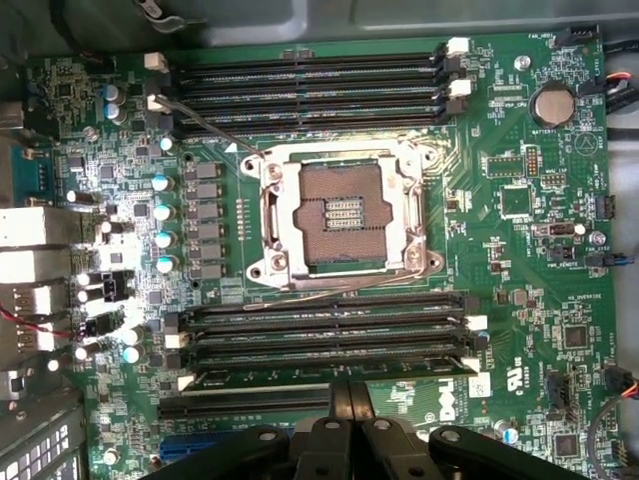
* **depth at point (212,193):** 20 cm
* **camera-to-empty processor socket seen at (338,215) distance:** 21 cm
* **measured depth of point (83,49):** 19 cm
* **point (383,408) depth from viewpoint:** 21 cm
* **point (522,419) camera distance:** 21 cm
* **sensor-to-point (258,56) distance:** 21 cm
